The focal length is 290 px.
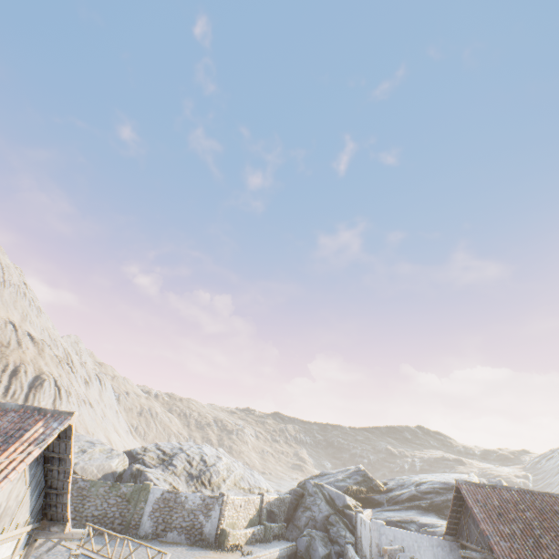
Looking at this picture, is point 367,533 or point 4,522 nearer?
point 4,522

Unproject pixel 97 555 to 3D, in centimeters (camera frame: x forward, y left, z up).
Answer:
(1633, 1024, -1553)

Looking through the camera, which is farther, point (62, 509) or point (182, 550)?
point (182, 550)

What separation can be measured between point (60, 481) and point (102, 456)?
22.2m

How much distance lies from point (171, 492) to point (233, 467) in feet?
48.7

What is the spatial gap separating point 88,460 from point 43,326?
6456cm

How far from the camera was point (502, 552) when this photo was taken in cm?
1322

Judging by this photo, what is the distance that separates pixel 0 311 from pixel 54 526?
231 feet

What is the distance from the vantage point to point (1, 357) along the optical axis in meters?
47.8

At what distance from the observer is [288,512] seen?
94.6 feet

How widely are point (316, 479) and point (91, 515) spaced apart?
25.3 metres

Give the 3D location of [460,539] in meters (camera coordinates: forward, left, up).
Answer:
(16.90, -10.57, -15.15)

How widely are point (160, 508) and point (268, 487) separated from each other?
17241 millimetres

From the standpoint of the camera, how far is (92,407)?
197ft

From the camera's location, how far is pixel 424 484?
1260 inches

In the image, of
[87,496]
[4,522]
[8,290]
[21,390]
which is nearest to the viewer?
[4,522]

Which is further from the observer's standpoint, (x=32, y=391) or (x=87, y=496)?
(x=32, y=391)

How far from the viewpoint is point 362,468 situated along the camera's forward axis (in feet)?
114

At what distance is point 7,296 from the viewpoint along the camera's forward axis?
66457 mm

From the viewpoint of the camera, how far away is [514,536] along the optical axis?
45.5 feet

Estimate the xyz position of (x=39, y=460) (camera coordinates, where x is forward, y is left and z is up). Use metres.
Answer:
(8.50, 7.00, -5.27)

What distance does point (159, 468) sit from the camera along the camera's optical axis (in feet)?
94.3

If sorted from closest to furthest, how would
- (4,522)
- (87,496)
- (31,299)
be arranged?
1. (4,522)
2. (87,496)
3. (31,299)
